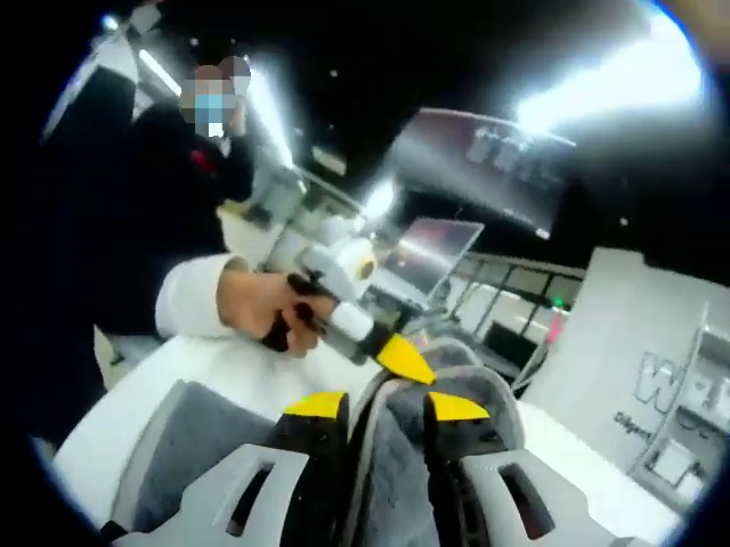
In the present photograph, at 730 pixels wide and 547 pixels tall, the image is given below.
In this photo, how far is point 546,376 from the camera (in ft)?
6.688

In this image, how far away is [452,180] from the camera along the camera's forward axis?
63.7 cm

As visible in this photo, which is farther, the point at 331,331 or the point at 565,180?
the point at 565,180

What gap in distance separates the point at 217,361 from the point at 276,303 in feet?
0.288

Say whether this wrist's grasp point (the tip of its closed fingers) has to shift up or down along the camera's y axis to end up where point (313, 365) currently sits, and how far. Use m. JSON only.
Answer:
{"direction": "down", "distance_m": 0.054}

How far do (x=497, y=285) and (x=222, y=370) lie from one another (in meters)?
4.591

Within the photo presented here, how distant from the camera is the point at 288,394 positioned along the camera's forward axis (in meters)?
0.219

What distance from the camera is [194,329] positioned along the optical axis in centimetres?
18.9

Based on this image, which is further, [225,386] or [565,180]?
[565,180]

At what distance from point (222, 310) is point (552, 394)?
2.834m

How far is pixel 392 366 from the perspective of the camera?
17.7cm

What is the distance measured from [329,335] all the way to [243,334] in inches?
4.93

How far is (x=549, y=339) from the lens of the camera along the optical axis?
2.123m

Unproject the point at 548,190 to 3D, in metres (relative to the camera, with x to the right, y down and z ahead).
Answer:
(0.427, -0.235, 0.476)

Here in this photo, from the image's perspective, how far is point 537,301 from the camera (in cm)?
326.3

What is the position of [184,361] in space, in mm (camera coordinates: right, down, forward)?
(-171, 69, 151)

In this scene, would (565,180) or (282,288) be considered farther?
(565,180)

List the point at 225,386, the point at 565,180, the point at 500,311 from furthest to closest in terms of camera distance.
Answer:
1. the point at 500,311
2. the point at 565,180
3. the point at 225,386

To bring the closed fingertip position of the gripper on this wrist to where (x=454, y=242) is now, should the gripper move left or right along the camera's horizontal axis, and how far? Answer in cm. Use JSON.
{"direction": "right", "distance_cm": 17.7}

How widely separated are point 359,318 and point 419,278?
434 millimetres

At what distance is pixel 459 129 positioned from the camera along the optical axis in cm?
64.1

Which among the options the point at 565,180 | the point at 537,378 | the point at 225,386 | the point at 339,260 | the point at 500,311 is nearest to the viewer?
the point at 225,386

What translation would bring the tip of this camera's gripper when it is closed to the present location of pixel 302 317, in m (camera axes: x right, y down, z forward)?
(-0.091, -0.020, 0.110)

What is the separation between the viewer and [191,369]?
151mm

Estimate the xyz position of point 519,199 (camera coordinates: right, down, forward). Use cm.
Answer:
(35.1, -21.0, 51.4)

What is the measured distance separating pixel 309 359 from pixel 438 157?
0.676 meters

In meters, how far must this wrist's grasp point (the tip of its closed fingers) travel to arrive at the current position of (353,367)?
0.250
